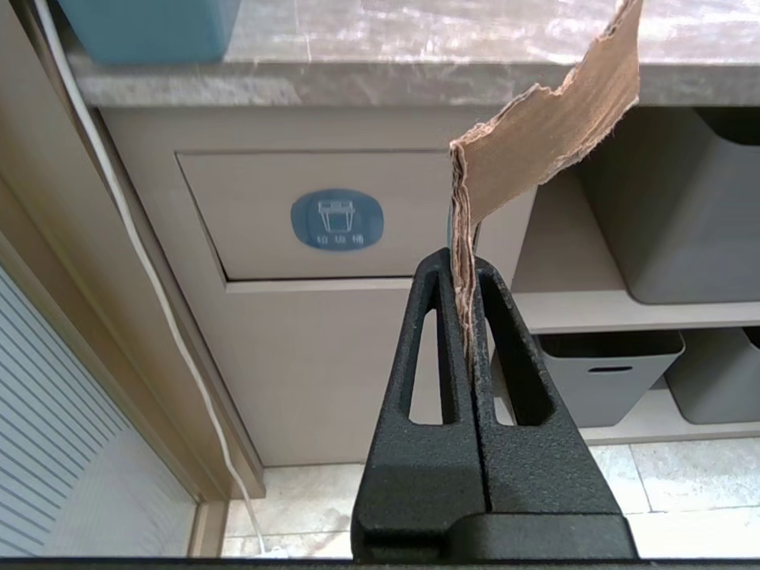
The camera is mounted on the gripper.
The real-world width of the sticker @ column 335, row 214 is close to 99mm.
